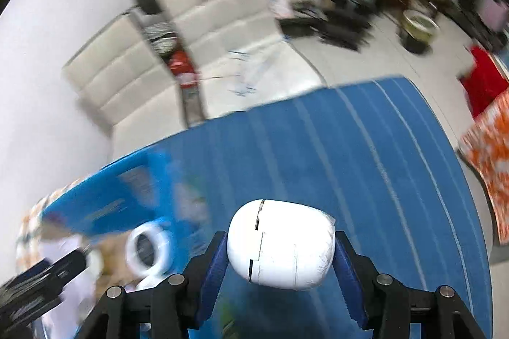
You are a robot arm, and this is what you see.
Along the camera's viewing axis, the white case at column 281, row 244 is 0.090 metres out.
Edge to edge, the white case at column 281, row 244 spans 0.049 metres.
